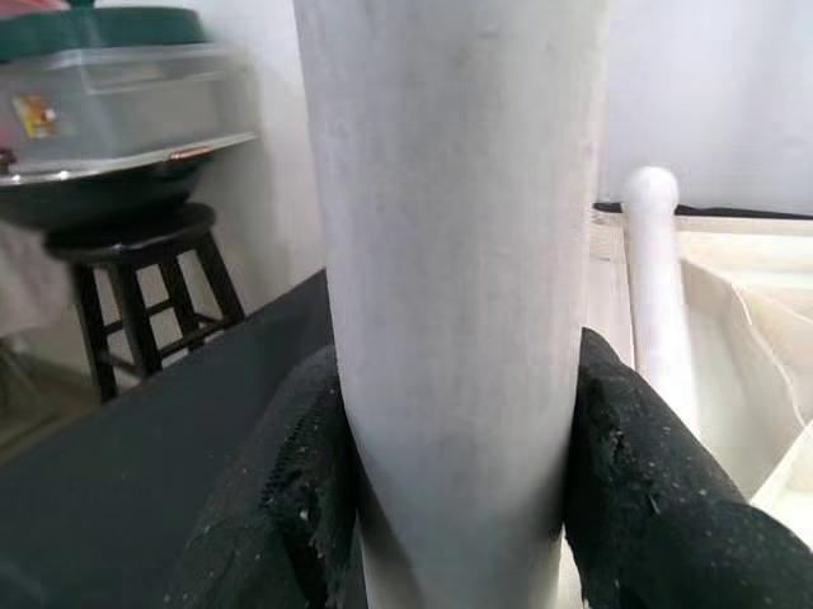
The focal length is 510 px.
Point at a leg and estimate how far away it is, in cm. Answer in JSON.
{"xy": [89, 307], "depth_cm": 92.1}
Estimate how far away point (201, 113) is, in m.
0.828
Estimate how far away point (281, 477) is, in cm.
6.1
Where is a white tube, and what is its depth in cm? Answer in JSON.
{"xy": [455, 108], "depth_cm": 5.2}
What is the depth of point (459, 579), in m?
0.071
